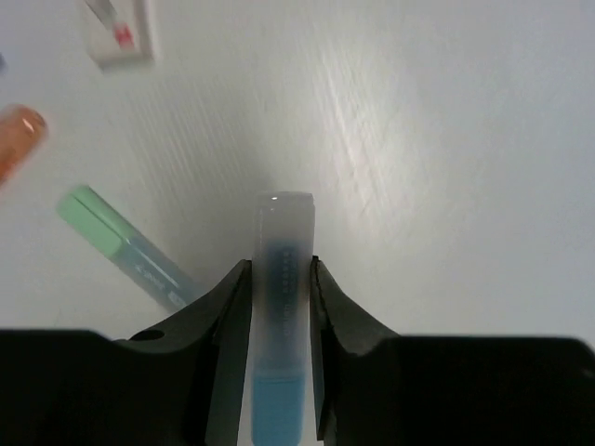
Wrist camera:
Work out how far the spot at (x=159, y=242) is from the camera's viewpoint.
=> 23 centimeters
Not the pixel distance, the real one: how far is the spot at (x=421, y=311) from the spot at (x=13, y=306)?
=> 27 centimeters
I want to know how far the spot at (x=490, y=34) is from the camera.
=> 21 centimeters
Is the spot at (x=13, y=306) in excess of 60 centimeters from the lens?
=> no
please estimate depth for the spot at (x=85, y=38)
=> 21 centimeters
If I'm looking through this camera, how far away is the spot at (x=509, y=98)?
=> 21 centimeters
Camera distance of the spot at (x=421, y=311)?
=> 23 centimeters
